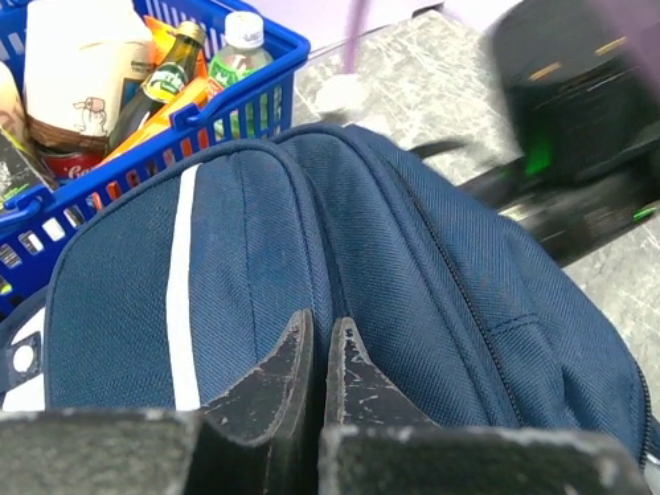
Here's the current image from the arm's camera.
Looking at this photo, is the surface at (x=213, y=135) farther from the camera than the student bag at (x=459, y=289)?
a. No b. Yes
b. Yes

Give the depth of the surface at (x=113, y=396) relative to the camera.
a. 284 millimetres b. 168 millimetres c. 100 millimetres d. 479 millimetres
b. 168 millimetres

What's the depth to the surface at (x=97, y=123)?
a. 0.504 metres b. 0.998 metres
a. 0.504 metres

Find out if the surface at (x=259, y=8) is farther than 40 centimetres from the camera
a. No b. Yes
b. Yes

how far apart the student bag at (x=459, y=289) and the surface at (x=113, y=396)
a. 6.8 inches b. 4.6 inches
b. 4.6 inches

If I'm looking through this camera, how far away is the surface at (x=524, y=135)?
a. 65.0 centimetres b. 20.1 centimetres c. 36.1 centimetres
b. 20.1 centimetres

